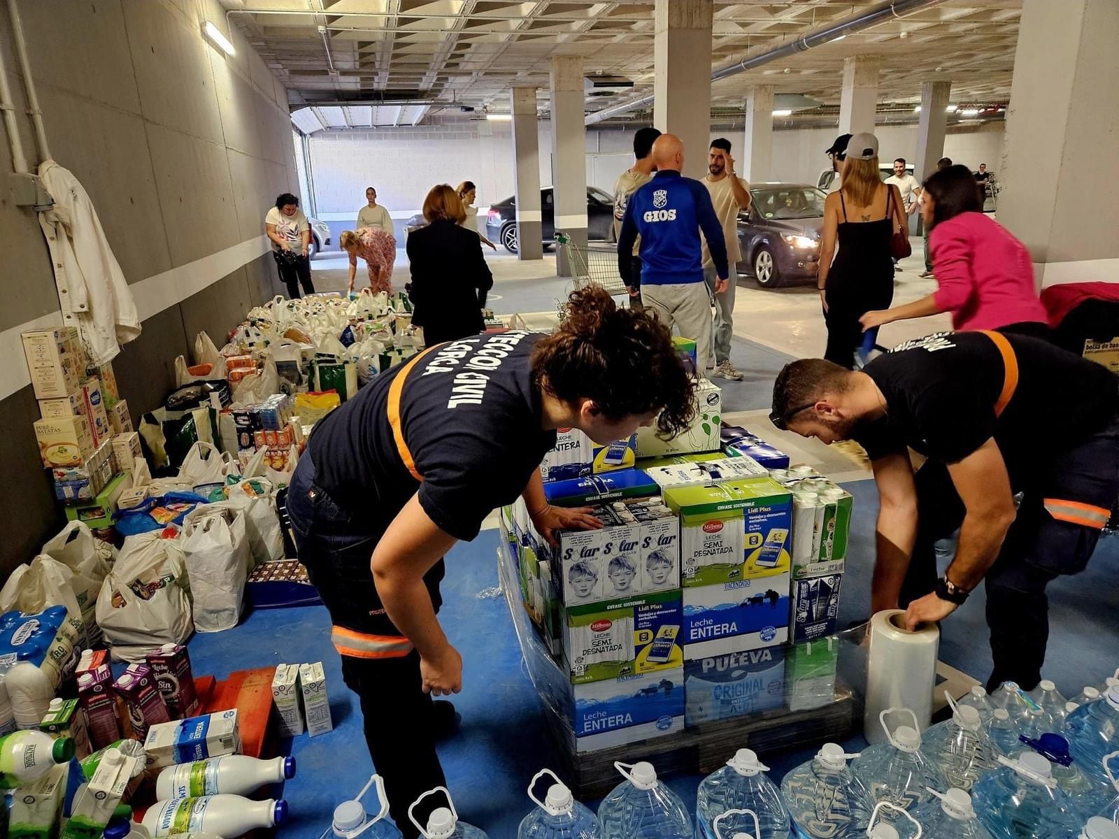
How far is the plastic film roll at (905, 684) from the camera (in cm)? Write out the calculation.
Endpoints: (890, 609), (881, 741)
Physical span ~ 34.1 cm
Apparent span = sqrt((890 - 881)**2 + (741 - 609)**2) = 132 px
Focal length ~ 720 px
Depth = focal length * physical span / apparent span = 720 * 34.1 / 132 = 186.0 cm
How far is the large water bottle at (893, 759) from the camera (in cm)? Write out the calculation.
Endpoints: (881, 712), (922, 801)
Physical span ~ 19.0 cm
Apparent span = sqrt((922 - 881)**2 + (801 - 712)**2) = 98 px
Depth = focal length * physical span / apparent span = 720 * 19.0 / 98 = 139.6 cm
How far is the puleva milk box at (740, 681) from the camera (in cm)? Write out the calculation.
Endpoints: (685, 694), (784, 677)
Physical span ~ 27.2 cm
Apparent span = sqrt((784 - 685)**2 + (694 - 677)**2) = 100 px
Depth = focal length * physical span / apparent span = 720 * 27.2 / 100 = 195.8 cm
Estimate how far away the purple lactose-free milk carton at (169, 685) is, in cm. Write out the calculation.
Endpoints: (164, 644), (182, 718)
Physical span ~ 22.0 cm
Apparent span = sqrt((182 - 164)**2 + (718 - 644)**2) = 76 px
Depth = focal length * physical span / apparent span = 720 * 22.0 / 76 = 208.4 cm
